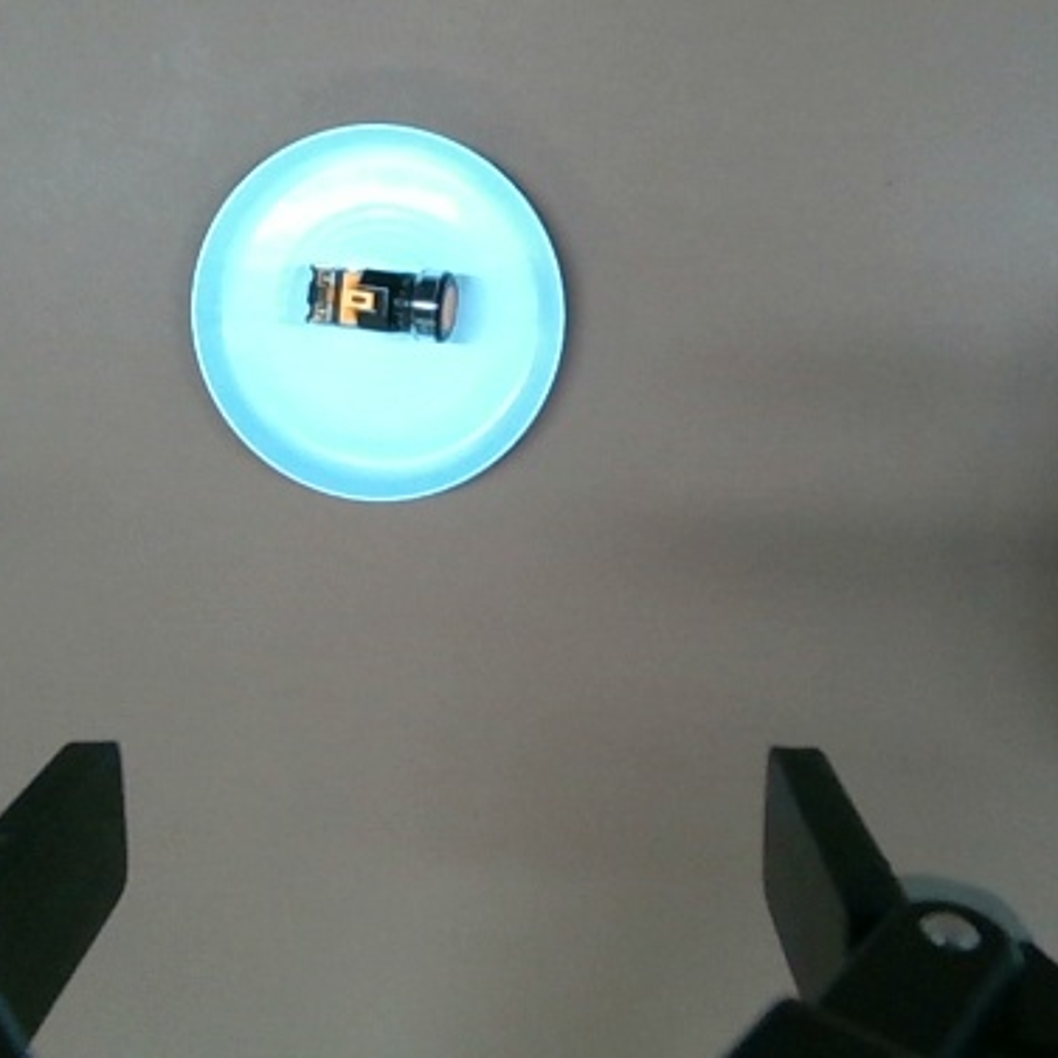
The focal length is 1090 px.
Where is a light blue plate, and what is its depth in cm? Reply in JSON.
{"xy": [355, 412], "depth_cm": 55.7}
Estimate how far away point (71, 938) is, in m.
0.135
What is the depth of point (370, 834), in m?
0.587
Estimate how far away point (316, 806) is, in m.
0.588
